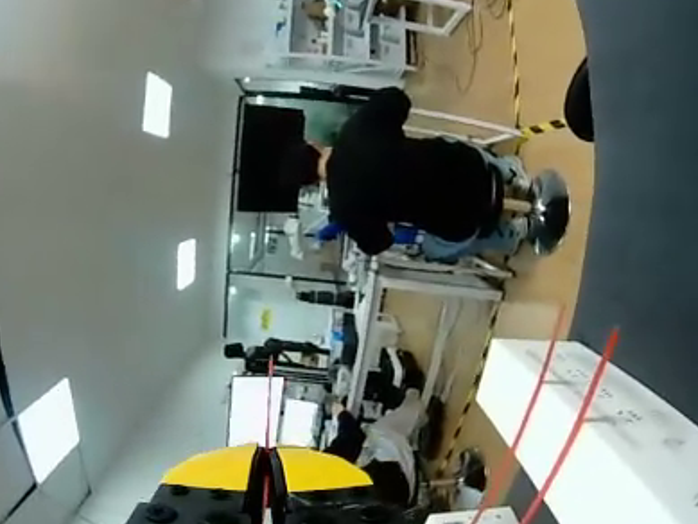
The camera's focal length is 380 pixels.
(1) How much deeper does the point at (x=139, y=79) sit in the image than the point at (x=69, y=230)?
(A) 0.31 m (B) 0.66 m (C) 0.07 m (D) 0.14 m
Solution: B
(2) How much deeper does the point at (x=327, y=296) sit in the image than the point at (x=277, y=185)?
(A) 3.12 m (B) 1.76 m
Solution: A
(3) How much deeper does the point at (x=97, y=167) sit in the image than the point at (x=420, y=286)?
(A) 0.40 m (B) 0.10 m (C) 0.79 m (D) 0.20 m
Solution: A
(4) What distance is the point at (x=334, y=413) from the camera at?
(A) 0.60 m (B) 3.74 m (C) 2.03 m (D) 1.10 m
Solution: C
